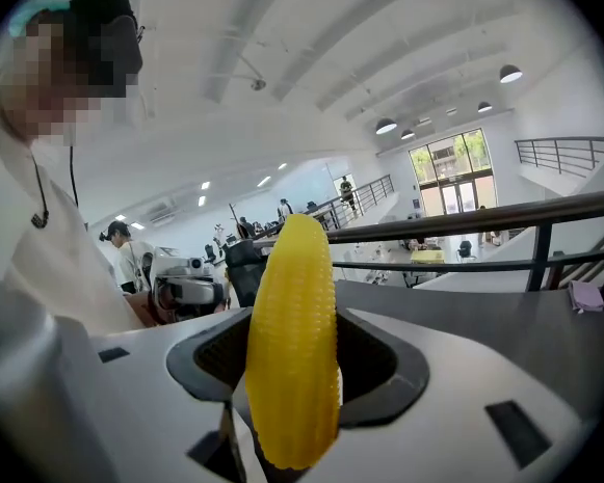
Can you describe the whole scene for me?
A gripper holds up an item in a bright, white-walled indoor space with an upper level overlooking a lower floor. Dark railings run along the edge, and a tall window lets in daylight at the far end. A few people are around, including one close by on the left.
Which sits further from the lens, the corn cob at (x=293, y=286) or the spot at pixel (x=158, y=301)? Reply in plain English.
The spot at pixel (x=158, y=301), I'd say.
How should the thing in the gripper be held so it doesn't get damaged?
Grip it gently but firmly around the middle so its surface isn't crushed.
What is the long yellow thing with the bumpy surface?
A corn cob
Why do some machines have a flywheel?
A flywheel stores rotational energy and helps keep the machine's speed steady.
